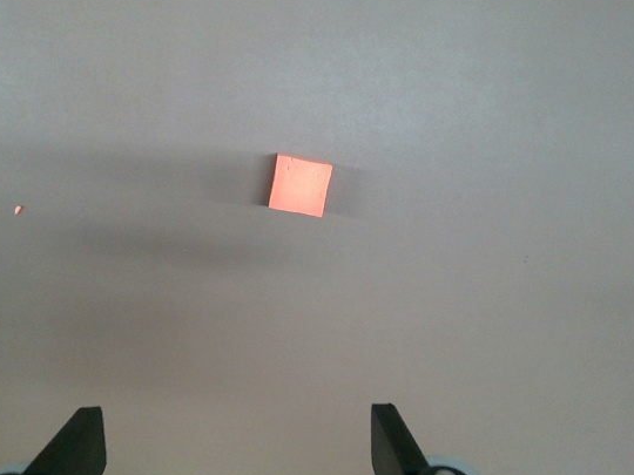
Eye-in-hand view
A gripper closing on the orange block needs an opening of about six centimetres.
